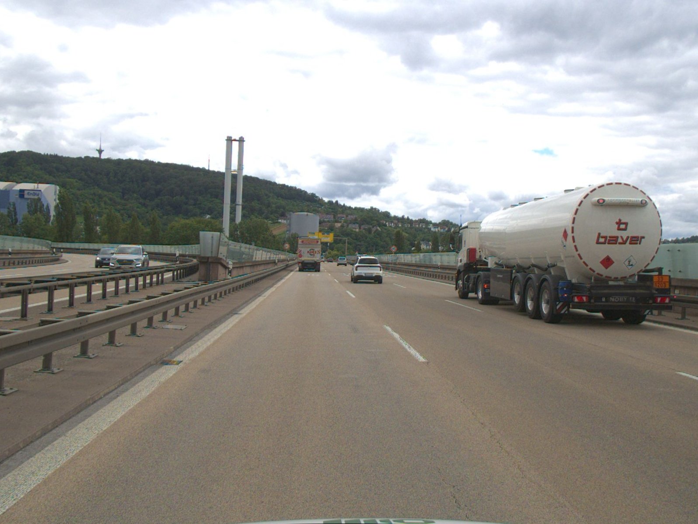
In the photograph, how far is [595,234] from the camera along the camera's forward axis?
16282 mm

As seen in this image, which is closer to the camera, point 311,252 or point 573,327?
point 573,327

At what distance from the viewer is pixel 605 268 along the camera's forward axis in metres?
16.4

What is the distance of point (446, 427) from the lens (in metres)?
6.54

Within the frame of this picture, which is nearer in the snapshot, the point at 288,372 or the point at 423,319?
the point at 288,372

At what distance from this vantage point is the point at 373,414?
7.02 meters

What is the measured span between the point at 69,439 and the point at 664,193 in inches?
565

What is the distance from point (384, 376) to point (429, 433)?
9.71 feet

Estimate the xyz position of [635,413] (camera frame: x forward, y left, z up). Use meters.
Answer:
(7.21, -2.92, -1.47)

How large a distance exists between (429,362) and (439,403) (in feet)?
9.49

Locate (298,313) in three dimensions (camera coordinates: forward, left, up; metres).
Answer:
(19.68, 1.43, -1.37)

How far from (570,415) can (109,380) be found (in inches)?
204

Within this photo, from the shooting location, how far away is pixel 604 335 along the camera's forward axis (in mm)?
15054

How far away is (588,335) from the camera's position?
592 inches

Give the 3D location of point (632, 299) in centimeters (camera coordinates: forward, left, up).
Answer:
(1619, -648, -82)

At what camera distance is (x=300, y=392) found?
8.17 m

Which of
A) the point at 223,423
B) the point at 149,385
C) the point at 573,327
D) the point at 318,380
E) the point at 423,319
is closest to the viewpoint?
the point at 223,423

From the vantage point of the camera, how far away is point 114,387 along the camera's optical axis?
801 cm

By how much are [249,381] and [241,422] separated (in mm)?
2141

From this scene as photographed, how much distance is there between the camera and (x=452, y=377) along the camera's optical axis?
923 centimetres

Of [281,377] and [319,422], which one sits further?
[281,377]

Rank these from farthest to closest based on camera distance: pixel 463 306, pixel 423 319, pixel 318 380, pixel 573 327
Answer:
1. pixel 463 306
2. pixel 423 319
3. pixel 573 327
4. pixel 318 380

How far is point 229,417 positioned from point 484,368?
14.6 feet
